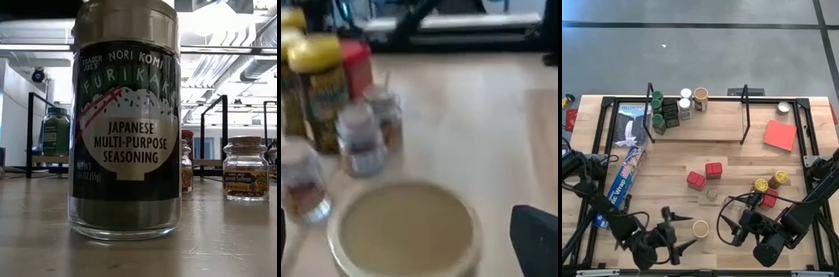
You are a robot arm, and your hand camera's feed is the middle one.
how far between the point at (288, 104) and the tan-lidded spice jar at (406, 241)
(1) 5.8 cm
(2) 2.7 cm
(3) 26.7 cm
(4) 12.4 cm
Answer:
3
If I'm looking through this camera, how far away is the tan-lidded spice jar at (406, 241)?
(1) 13.4 cm
(2) 22.3 cm
Answer:
1
Need depth of the point at (482, 45) from the camera.
(1) 30.7 cm
(2) 55.3 cm
Answer:
2
Depth of the point at (311, 115) from the viewer?
(1) 86.8 cm
(2) 33.6 cm
(3) 54.0 cm
Answer:
2
Tell me if the point at (541, 235) is farther away than the point at (288, 104).
(1) Yes
(2) No
Answer:
2
Say which is more distant from the camera: the point at (454, 95) or the point at (453, 139).
(1) the point at (454, 95)
(2) the point at (453, 139)
Answer:
1
Estimate, in the real 3D scene, the distance from the point at (482, 45) to the point at (453, 139).
(1) 22.6 cm
(2) 50.0 cm
(3) 33.6 cm
Answer:
1
How far away does the point at (353, 48) sit from the point where this was shot?
(1) 38.1 cm
(2) 26.4 cm
Answer:
1
